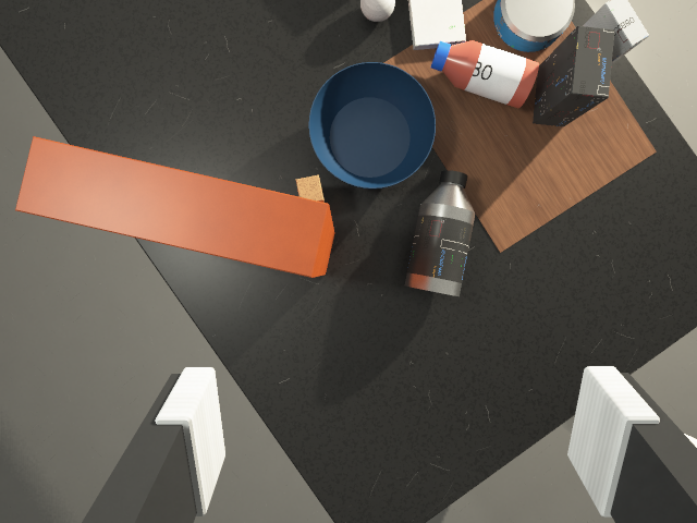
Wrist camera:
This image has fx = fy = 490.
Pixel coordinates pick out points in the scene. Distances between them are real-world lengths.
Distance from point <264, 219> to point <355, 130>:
0.29 m
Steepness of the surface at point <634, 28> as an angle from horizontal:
0 degrees
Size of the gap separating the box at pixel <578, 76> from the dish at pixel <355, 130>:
0.13 m
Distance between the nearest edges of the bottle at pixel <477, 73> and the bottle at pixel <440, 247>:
0.10 m
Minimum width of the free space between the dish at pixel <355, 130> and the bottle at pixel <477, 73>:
0.04 m
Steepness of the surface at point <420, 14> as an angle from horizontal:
0 degrees
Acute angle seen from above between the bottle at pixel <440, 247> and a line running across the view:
79 degrees
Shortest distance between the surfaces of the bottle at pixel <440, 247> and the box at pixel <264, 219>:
0.09 m
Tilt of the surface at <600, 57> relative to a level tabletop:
0 degrees
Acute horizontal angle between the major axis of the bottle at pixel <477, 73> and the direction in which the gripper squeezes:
19 degrees
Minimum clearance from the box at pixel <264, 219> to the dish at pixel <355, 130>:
0.05 m
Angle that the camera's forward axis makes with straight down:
1 degree
